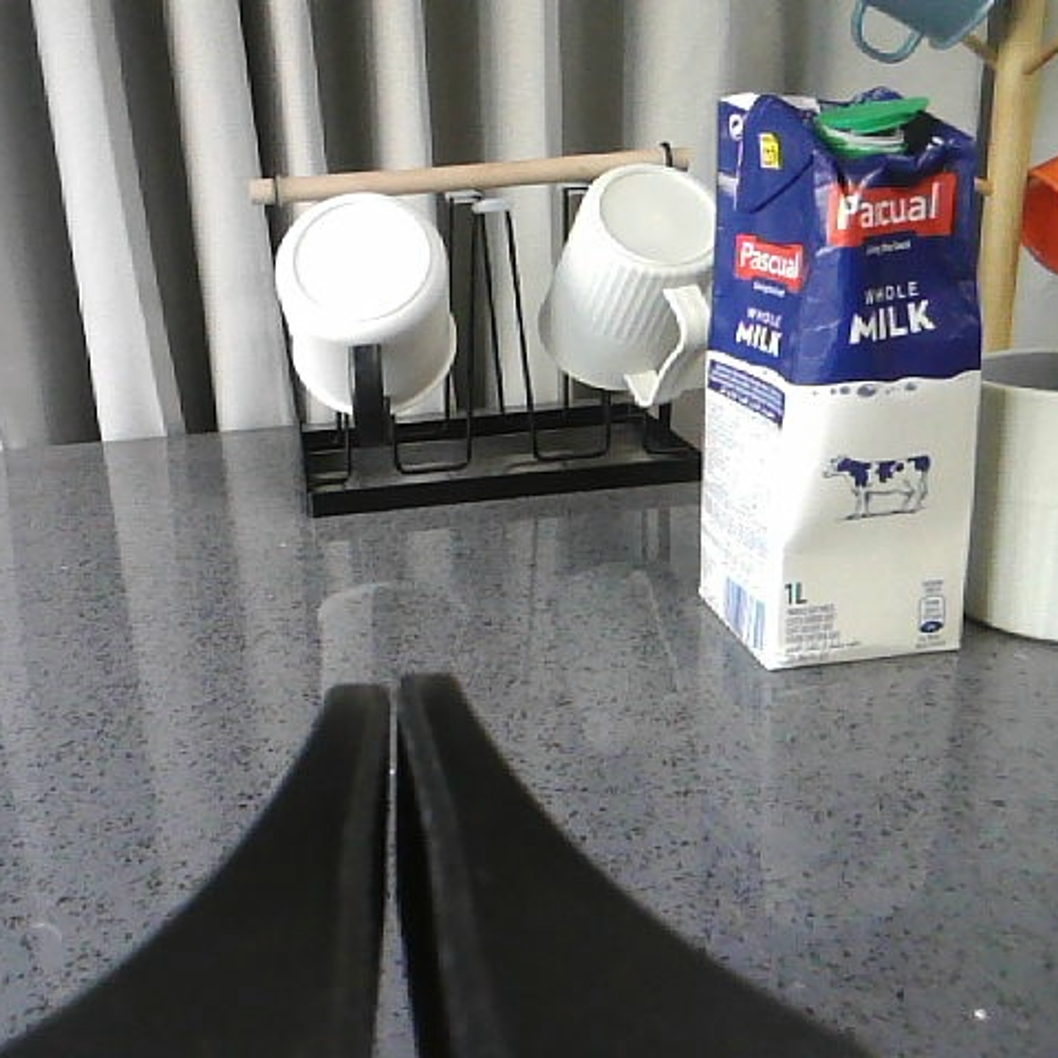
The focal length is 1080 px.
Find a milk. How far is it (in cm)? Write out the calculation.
Location: (838, 375)
Edges: (830, 662), (856, 101)
Span in pixels = √((856 − 830)² + (662 − 101)²) = 562 px
Real span ≈ 19.4 cm
Depth = focal length × real span / span in pixels = 1080 × 19.4 / 562 = 37.3 cm
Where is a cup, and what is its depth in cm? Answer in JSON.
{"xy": [1052, 497], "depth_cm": 37.8}
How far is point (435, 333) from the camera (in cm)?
55.7
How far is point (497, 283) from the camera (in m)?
0.748
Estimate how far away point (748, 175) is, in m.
0.386
